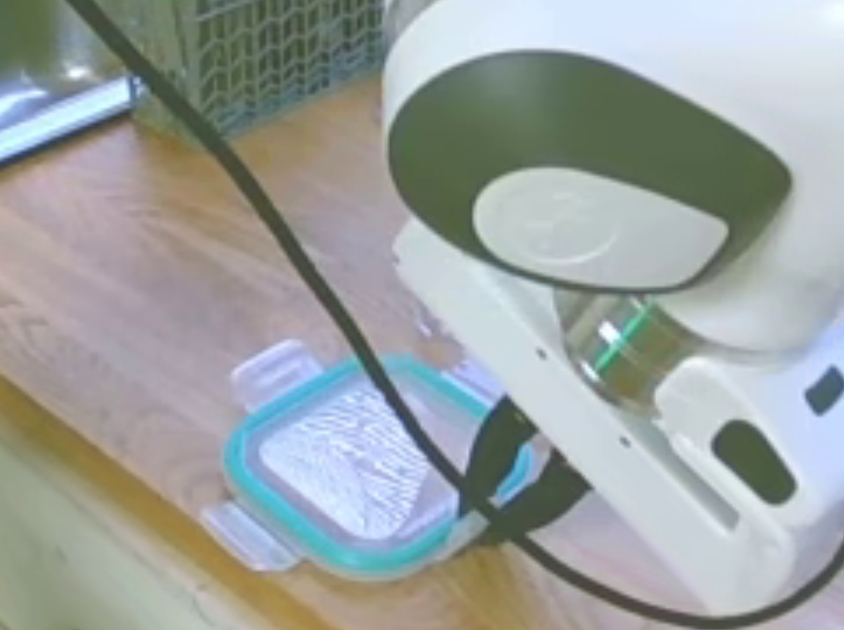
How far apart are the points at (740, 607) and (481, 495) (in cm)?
13.2
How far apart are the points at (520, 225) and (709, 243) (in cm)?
5.2
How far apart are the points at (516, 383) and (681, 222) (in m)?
0.187
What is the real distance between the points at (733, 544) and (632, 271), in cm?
15.8
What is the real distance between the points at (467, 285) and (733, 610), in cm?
15.2
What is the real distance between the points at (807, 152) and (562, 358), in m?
0.169
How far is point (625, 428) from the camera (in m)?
0.499
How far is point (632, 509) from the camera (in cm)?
51.2
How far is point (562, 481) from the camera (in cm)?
54.6
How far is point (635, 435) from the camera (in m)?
0.497
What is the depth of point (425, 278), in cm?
54.9
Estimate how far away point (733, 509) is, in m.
0.479
